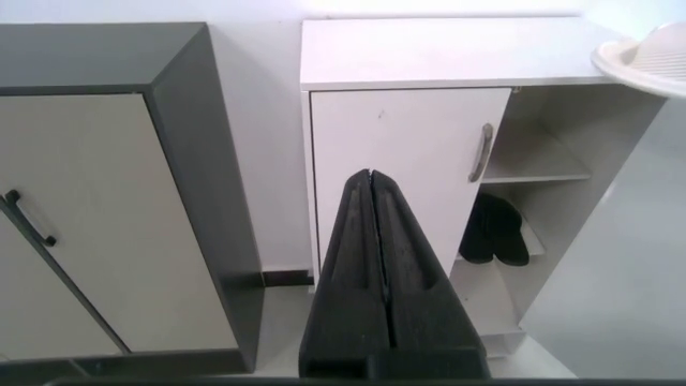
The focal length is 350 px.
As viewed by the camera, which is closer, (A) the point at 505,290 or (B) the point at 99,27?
(B) the point at 99,27

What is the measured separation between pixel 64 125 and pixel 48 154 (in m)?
0.054

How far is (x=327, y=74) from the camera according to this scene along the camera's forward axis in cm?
39.8

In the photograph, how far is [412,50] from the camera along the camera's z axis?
461 millimetres

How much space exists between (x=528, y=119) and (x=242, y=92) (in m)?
0.579

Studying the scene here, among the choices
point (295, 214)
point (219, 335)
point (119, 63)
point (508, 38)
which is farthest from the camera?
point (295, 214)

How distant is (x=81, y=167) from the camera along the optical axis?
437mm

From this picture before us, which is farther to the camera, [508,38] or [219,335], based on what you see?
[219,335]

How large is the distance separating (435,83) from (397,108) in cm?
5.0

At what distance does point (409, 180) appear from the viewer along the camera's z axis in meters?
0.483

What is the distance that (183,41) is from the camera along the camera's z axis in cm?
49.2

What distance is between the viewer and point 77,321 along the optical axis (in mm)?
663

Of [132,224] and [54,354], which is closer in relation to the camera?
[132,224]

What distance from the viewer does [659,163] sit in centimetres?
46.9

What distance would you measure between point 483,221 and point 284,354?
59.4 centimetres

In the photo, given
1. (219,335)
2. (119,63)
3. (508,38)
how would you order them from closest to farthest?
(119,63) < (508,38) < (219,335)

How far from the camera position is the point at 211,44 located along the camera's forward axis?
602 mm

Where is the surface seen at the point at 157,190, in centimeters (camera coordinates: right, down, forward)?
(-23.9, -1.0, 46.3)

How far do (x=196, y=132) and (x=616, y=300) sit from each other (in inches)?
28.41

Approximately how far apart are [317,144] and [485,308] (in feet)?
2.134

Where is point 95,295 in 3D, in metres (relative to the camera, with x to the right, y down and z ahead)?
(-0.423, 0.169, 0.614)

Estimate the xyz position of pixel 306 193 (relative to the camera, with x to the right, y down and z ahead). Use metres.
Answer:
(-0.080, -0.010, 0.833)

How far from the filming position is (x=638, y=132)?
0.487 metres
